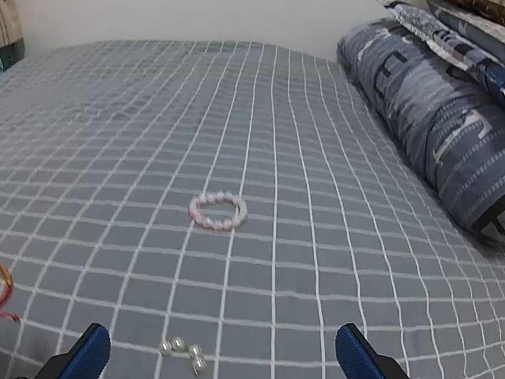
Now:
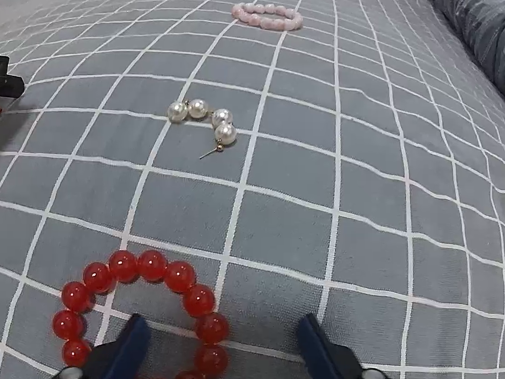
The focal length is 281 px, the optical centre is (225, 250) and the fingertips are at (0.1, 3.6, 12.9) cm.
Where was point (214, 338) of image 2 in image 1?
out of view
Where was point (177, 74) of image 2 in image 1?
[158, 306]
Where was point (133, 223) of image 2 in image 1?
out of view
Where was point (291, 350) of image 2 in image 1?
out of view
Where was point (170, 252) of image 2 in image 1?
out of view
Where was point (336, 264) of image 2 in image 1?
out of view
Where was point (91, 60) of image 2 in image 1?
[87, 282]
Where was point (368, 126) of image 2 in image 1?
[296, 328]
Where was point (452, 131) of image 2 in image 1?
[369, 295]
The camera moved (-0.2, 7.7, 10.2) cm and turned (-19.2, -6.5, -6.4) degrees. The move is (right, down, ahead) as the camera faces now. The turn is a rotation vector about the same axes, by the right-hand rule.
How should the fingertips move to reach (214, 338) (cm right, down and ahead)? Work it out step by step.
Same point in image 1: out of view, so can't triangulate
Depth ≈ 10.8 cm
Right of the camera = (x - centre x) · depth / focal length = (214 - 225) · 10.8 / 281 = -0.4 cm
Down from the camera = (y - centre y) · depth / focal length = (338 - 250) · 10.8 / 281 = 3.4 cm
Offset = (right, down, depth) - fingertips = (-0.4, 3.4, 10.8) - (0.1, 3.6, 12.9) = (-0.5, -0.2, -2.1) cm
Is that point where the fingertips would close? yes
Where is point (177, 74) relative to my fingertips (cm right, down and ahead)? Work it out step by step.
Same point in image 1: (158, 306)
Lens distortion: too large to triangulate
Depth ≈ 16.1 cm
Right of the camera ≈ -3.2 cm
Down from the camera ≈ -11.8 cm
Offset = (right, down, depth) - fingertips = (-3.2, -11.8, 16.1) - (0.1, 3.6, 12.9) = (-3.3, -15.4, 3.2) cm
Is that point where the fingertips would close? no
